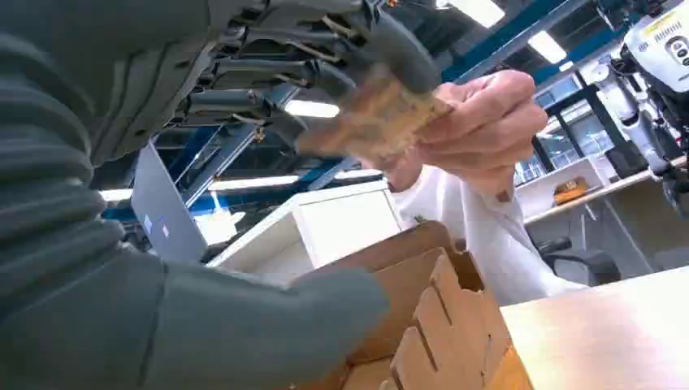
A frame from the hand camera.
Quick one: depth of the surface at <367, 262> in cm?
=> 25 centimetres
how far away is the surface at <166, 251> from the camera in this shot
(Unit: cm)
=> 78 centimetres
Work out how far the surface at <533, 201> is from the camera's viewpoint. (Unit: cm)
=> 246 centimetres
